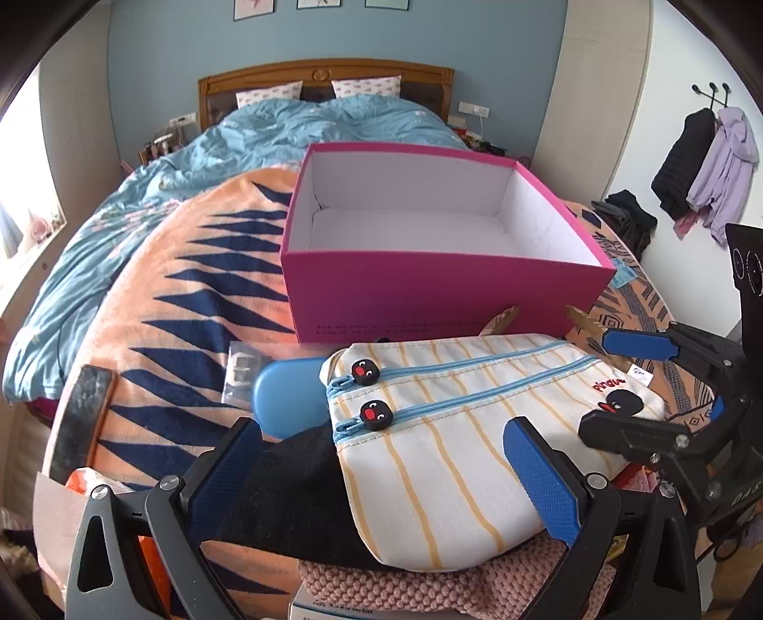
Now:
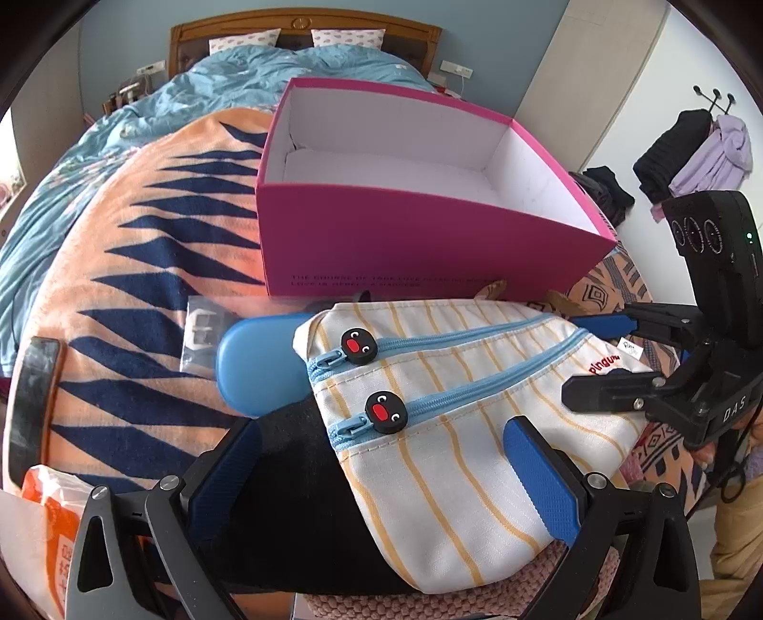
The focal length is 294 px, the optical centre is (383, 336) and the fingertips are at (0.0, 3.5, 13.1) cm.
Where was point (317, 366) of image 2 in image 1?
[332, 387]
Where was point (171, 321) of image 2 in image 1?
[215, 361]
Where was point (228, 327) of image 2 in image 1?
[263, 367]
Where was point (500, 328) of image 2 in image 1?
[504, 356]
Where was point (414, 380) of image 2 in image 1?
[407, 395]
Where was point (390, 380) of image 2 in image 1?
[387, 396]
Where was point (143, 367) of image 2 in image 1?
[189, 398]
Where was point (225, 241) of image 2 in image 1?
[261, 294]
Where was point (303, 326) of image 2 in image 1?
[326, 362]
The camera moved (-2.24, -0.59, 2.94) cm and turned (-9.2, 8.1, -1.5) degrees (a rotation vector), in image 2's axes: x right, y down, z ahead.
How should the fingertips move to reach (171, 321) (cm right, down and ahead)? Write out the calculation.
In image 1: (215, 361)
Lens distortion: too large to triangulate
Estimated depth: about 18.0 cm
Right of the camera: about -16.0 cm
Down from the camera: about -1.1 cm
Offset = (right, down, depth) - fingertips = (-16.0, -1.1, 18.0) - (0.0, 3.5, 13.1) = (-16.0, -4.6, 4.9) cm
Is that point where the fingertips would close? no
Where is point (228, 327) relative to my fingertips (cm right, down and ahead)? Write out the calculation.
In image 1: (263, 367)
Lens distortion: too large to triangulate
Estimated depth: about 18.6 cm
Right of the camera: about -10.9 cm
Down from the camera: about -0.6 cm
Offset = (right, down, depth) - fingertips = (-10.9, -0.6, 18.6) - (0.0, 3.5, 13.1) = (-10.9, -4.1, 5.5) cm
Is that point where the fingertips would close? no
